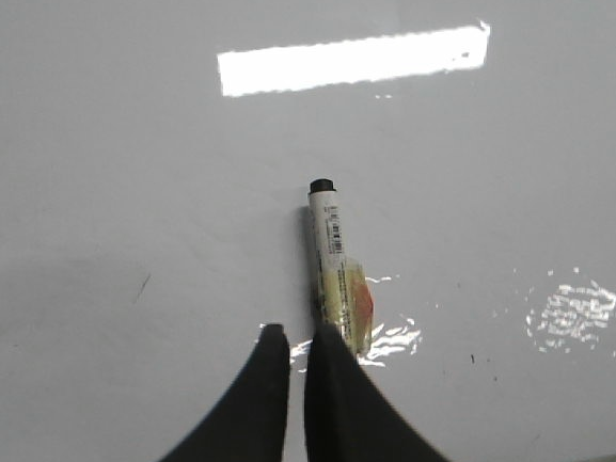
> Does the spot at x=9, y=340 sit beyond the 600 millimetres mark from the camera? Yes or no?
no
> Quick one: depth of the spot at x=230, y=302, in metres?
The spot at x=230, y=302 sits about 0.285 metres away.
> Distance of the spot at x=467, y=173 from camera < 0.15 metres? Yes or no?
no
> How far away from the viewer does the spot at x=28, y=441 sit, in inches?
Close to 10.1 inches.
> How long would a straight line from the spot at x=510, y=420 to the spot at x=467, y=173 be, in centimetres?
14.3 centimetres or so.
